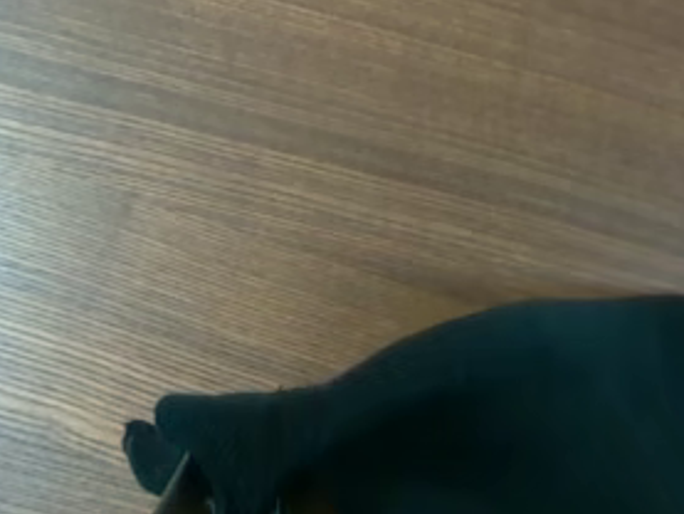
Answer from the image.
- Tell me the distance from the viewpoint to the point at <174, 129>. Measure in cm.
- 33 cm
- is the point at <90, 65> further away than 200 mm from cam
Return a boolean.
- True
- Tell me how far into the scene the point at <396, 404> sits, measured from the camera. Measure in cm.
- 31 cm
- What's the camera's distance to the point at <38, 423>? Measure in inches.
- 12 in
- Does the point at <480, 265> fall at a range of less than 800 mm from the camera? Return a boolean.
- True
